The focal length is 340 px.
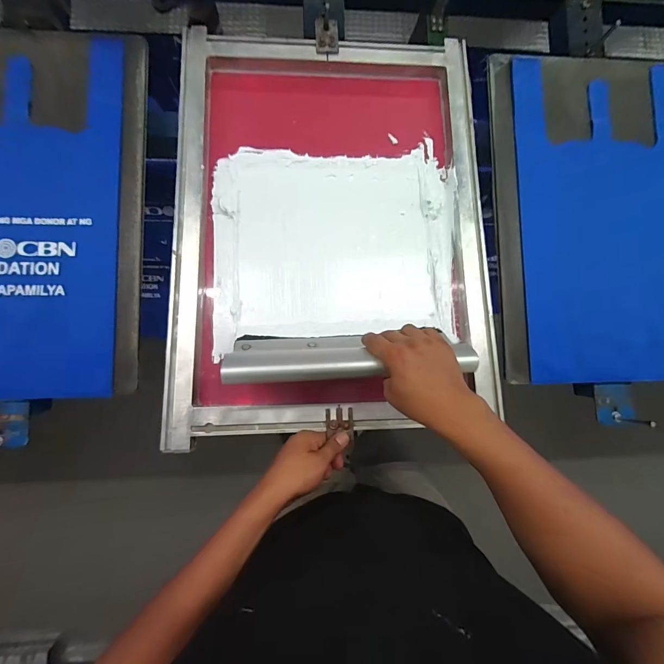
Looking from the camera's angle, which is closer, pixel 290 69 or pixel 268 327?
pixel 268 327

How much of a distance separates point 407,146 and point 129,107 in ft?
1.532

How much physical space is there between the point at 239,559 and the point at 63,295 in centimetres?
48.1

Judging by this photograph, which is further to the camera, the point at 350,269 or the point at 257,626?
the point at 350,269

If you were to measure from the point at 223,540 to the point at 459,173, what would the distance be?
0.610 m

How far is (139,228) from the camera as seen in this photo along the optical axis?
21.78 inches

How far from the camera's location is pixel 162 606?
1.084 feet

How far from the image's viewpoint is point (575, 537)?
293 millimetres

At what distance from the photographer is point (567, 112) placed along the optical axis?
0.624 meters

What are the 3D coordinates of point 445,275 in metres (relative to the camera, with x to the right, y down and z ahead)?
(0.184, -0.091, 0.548)

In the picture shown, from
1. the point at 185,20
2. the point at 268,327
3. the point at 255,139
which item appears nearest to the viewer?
the point at 268,327

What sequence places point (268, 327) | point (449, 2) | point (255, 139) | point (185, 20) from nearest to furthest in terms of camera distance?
point (268, 327)
point (255, 139)
point (449, 2)
point (185, 20)

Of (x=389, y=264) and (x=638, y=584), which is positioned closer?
(x=638, y=584)

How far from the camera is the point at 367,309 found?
52.5cm

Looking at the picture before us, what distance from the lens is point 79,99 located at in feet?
1.820

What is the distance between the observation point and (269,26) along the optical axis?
4.686ft

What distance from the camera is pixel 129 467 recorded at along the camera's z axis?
0.710 meters

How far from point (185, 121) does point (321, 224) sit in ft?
0.848

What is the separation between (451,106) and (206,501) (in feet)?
3.206

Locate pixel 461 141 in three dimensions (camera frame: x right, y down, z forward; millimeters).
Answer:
(214, -316, 562)

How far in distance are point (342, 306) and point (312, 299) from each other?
0.047 metres

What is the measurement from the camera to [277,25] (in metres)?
1.433

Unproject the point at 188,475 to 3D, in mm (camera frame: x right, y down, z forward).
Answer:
(-337, 338, 797)
